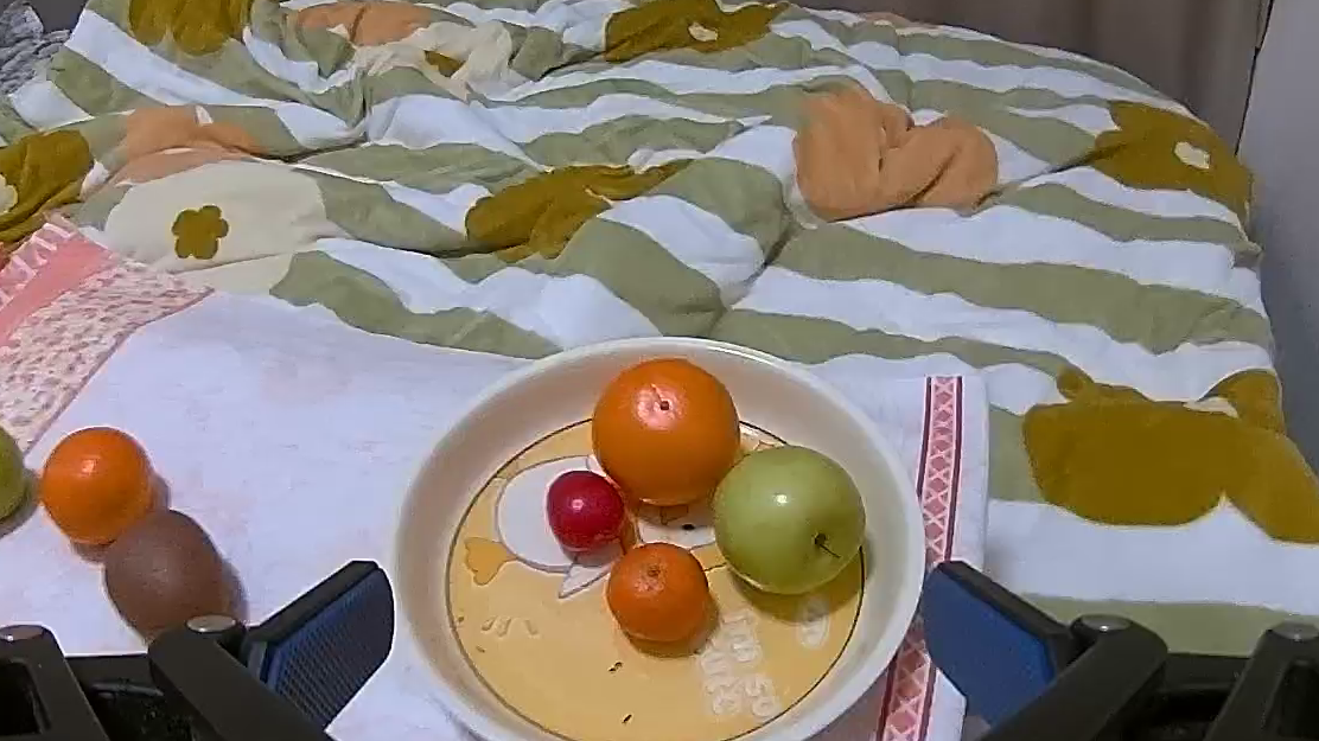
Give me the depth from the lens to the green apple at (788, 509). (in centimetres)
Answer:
30.0
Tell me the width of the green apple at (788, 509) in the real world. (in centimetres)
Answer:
5.3
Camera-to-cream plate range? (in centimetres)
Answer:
37.6
